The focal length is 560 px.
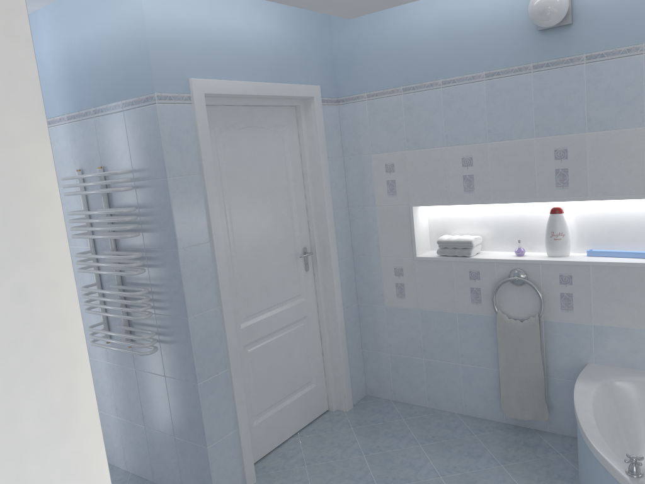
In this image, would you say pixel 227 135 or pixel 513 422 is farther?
pixel 513 422

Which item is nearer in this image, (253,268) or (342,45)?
(253,268)

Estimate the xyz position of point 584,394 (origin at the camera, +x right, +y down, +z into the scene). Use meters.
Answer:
(1.24, 0.73, 2.65)

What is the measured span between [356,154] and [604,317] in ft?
5.67

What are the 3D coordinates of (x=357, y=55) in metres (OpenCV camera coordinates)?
(0.22, -1.16, 3.48)

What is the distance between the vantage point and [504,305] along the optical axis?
322 centimetres

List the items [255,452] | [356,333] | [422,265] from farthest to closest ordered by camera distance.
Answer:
[356,333] → [422,265] → [255,452]

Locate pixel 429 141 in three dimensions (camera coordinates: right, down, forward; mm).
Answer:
(634, -593, 3300)

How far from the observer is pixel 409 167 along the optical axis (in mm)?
3412

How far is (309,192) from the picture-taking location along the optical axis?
3.51 m

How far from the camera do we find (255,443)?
3193 mm

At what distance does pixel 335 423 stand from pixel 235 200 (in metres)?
1.58

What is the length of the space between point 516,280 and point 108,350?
2.31 metres

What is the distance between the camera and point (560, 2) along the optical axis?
2.59m

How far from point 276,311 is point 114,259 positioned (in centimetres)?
98

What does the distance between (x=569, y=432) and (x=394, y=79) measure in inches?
89.2

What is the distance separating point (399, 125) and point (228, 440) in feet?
6.69

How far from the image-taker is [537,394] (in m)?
3.13

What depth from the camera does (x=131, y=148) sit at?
267 centimetres

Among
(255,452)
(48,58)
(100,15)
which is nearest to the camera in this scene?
(100,15)

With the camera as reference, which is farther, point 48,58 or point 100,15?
point 48,58

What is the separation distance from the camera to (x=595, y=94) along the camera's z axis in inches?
108

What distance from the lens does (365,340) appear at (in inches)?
152
